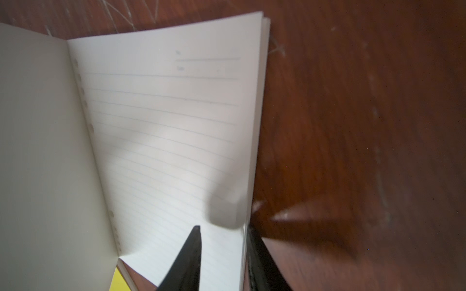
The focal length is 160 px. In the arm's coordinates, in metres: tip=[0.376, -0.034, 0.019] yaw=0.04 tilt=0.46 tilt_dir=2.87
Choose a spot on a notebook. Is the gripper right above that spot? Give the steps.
Notebook: pixel (130, 114)
Spot straight below the gripper: (232, 228)
Error right in the picture ≈ -0.073 m
Error up in the picture ≈ 0.061 m
Picture right, in the arm's axes = (cos(yaw), sin(yaw)) = (cos(0.04), sin(0.04)) = (0.999, 0.040)
Picture up, in the arm's axes = (-sin(yaw), cos(yaw)) = (-0.040, 0.999)
Move = error right · picture right + error up · picture up = -0.073 · (0.999, 0.040) + 0.061 · (-0.040, 0.999) = (-0.075, 0.058) m
Target = tip + move = (0.376, -0.034) + (-0.075, 0.058) = (0.301, 0.024) m
Distance to move = √((-0.075)² + 0.058²) = 0.095 m
Lined up (within 0.02 m)? 0.095 ≥ 0.02, so no
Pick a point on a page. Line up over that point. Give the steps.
Page: pixel (167, 84)
Spot straight below the gripper: (232, 228)
Error right in the picture ≈ -0.039 m
Error up in the picture ≈ 0.079 m
Picture right, in the arm's axes = (cos(yaw), sin(yaw)) = (cos(0.04), sin(0.04)) = (0.999, 0.040)
Picture up, in the arm's axes = (-sin(yaw), cos(yaw)) = (-0.040, 0.999)
Move = error right · picture right + error up · picture up = -0.039 · (0.999, 0.040) + 0.079 · (-0.040, 0.999) = (-0.042, 0.077) m
Target = tip + move = (0.376, -0.034) + (-0.042, 0.077) = (0.334, 0.043) m
Distance to move = √((-0.042)² + 0.077²) = 0.088 m
Lined up already (within 0.02 m)? 0.088 ≥ 0.02, so no
